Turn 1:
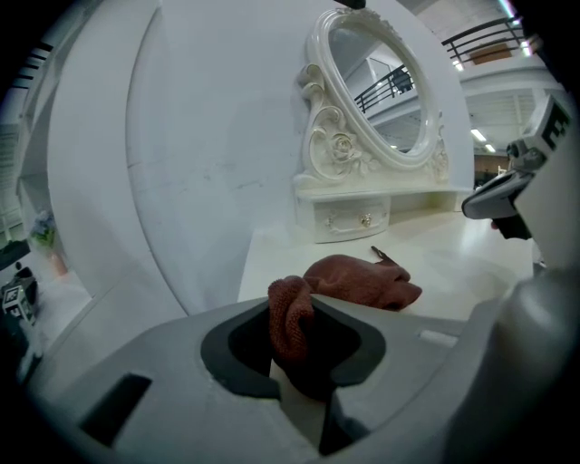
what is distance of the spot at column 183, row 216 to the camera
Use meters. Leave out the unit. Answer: 0.327
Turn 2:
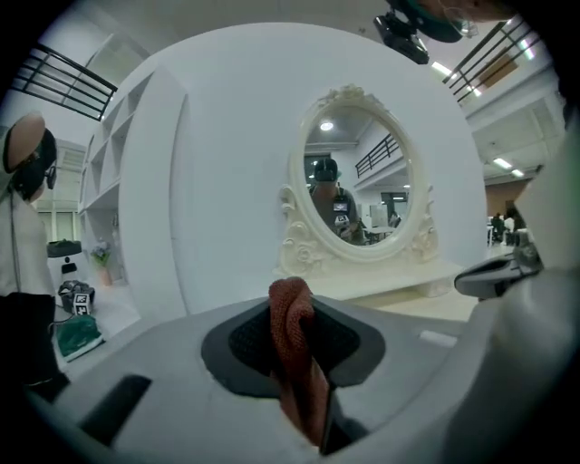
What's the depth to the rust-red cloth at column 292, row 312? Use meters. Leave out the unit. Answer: 0.083
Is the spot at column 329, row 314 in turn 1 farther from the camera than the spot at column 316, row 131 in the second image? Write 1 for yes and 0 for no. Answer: 0
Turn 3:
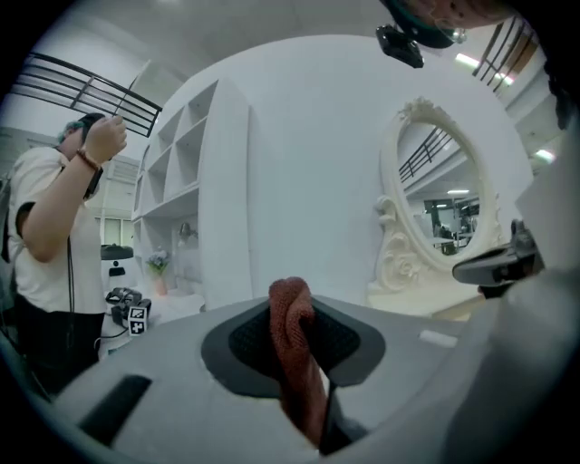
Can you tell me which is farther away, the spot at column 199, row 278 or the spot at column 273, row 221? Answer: spot at column 199, row 278
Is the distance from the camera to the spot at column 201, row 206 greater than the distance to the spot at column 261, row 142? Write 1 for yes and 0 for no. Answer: 0
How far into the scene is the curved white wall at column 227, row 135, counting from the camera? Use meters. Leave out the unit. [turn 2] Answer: 0.490
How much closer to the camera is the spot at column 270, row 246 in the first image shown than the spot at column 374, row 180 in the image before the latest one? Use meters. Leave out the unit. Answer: 0.208
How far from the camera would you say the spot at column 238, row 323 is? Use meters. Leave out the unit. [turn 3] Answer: 0.062
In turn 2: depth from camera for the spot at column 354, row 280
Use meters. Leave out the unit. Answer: 0.411
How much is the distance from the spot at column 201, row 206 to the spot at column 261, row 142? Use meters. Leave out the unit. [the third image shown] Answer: 0.450
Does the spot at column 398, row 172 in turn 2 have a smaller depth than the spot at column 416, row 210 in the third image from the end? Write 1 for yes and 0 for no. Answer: 0
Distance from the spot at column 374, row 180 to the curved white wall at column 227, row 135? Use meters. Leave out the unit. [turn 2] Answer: 0.642
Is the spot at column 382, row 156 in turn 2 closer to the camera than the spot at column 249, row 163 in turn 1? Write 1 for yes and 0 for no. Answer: 0
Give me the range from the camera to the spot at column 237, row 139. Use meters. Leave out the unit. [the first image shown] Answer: 0.294
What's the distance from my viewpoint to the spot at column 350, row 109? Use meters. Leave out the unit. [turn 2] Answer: 0.411
